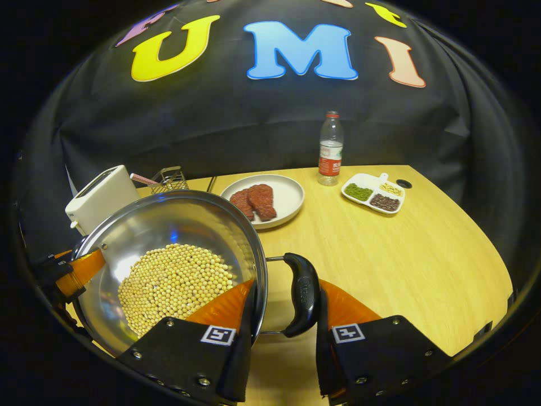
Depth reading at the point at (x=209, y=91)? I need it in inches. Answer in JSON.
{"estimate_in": 16.6}
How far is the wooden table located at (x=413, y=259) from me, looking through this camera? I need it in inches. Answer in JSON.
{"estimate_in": 9.5}
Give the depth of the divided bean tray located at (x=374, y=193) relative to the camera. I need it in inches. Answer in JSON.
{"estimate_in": 16.2}
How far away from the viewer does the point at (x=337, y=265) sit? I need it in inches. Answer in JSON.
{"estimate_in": 10.7}
